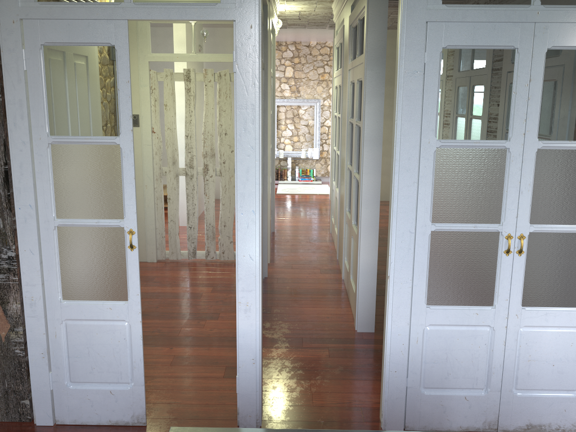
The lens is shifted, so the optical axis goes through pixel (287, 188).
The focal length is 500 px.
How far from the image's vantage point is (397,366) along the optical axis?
8.82ft

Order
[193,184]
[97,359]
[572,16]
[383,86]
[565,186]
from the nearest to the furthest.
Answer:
[572,16], [565,186], [97,359], [383,86], [193,184]

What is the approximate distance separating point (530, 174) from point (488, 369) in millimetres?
1082

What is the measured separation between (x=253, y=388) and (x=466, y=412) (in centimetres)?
118

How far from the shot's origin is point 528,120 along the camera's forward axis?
2456mm

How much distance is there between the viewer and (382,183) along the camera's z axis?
29.5ft

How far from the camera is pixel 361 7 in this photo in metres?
3.83

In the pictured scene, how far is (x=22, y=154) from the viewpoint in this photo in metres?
2.51

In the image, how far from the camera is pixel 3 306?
2.69 meters

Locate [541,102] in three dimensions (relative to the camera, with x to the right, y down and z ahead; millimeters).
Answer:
(1252, -424, 2456)

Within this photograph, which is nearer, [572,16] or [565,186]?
[572,16]

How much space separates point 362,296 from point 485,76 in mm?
2044

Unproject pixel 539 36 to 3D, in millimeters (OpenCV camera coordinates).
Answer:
(1206, -725, 2387)

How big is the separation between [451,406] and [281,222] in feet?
15.8

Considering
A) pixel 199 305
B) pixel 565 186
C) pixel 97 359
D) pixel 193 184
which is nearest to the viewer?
pixel 565 186

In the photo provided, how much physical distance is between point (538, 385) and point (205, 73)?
407 centimetres

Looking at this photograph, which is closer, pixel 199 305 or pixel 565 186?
pixel 565 186

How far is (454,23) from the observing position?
7.81 ft

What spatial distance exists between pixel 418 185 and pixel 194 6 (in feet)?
4.62

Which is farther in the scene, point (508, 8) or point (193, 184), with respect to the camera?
point (193, 184)

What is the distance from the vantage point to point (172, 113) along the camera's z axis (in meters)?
5.32

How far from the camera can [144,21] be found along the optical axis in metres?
5.10

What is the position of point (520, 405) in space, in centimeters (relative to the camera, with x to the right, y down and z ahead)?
(128, 119, 273)
